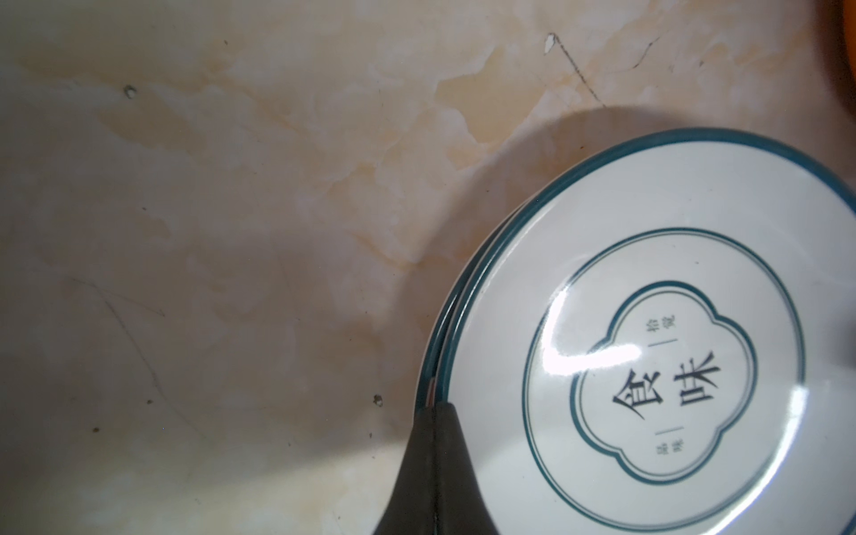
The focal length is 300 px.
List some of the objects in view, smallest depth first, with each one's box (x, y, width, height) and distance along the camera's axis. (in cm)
white plate: [414, 208, 105, 205], 10.3 cm
white plate: [435, 129, 421, 406], 11.9 cm

